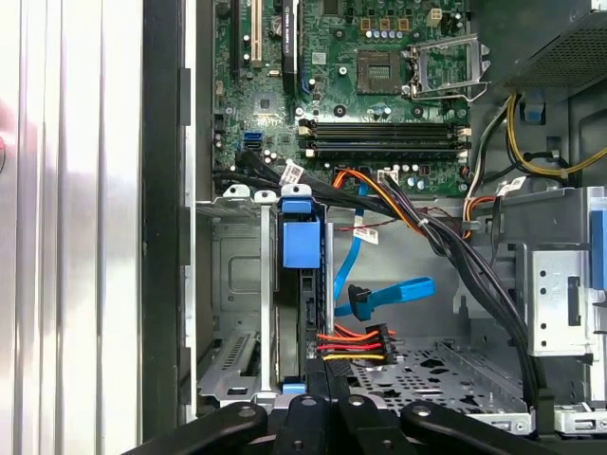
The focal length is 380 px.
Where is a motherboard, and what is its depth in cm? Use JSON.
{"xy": [315, 73], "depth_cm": 36.2}
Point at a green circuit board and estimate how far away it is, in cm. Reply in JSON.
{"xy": [251, 100], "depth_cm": 36.0}
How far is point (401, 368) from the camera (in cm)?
31.3
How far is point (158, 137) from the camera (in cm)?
20.0
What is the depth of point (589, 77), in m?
0.313
